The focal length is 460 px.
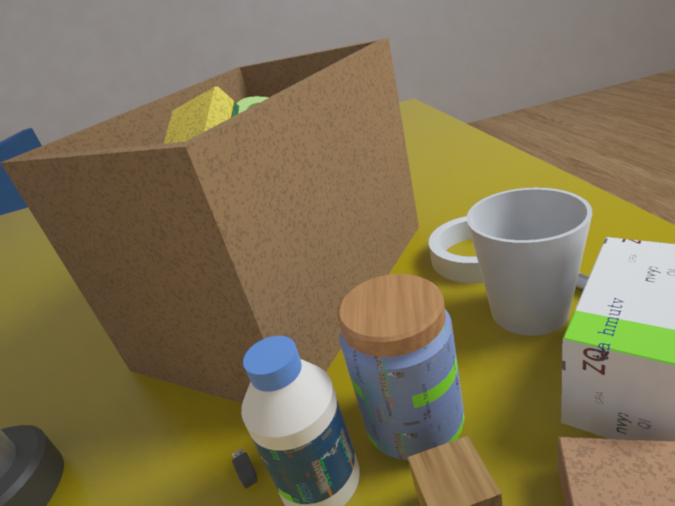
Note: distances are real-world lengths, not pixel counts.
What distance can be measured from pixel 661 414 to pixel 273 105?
0.297 m

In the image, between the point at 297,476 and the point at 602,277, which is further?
the point at 602,277

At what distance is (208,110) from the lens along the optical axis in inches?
14.96

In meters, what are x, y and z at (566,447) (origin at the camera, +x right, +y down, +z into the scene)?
(0.126, 0.107, 0.253)

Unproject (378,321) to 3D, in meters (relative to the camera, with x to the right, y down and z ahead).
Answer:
(0.023, 0.039, 0.262)

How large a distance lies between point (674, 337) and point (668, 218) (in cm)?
193.6

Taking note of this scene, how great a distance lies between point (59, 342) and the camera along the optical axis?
53.1 centimetres

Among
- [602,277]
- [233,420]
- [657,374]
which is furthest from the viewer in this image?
[233,420]

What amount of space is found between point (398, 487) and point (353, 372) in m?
0.082

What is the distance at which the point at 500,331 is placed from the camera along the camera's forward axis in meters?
0.385

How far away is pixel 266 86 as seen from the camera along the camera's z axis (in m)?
0.549

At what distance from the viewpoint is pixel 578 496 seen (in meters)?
0.230

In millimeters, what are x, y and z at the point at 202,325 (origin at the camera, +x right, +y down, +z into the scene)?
(-101, 55, 343)

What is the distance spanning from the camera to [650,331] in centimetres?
25.4

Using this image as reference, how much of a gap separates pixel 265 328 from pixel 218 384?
100 millimetres

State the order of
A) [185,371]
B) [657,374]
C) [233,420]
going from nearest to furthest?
[657,374]
[233,420]
[185,371]

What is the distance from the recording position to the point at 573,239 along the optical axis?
0.318m

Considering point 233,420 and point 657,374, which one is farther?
point 233,420

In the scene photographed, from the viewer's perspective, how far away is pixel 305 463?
258 mm

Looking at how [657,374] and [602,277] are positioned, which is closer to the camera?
[657,374]

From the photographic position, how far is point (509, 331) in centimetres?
38.2

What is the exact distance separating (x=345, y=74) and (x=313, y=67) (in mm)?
131

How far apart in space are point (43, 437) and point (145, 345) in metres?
0.098
